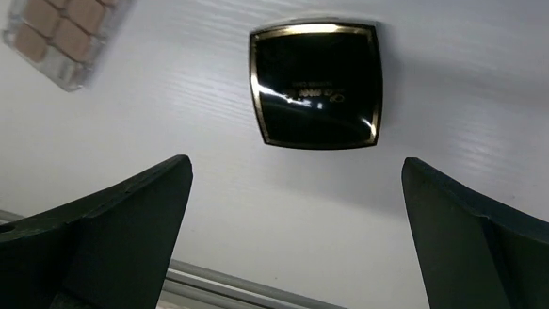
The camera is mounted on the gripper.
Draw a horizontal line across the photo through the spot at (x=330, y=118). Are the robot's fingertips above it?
no
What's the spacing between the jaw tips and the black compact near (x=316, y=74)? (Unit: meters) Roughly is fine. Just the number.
0.05
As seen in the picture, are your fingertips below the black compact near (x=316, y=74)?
yes
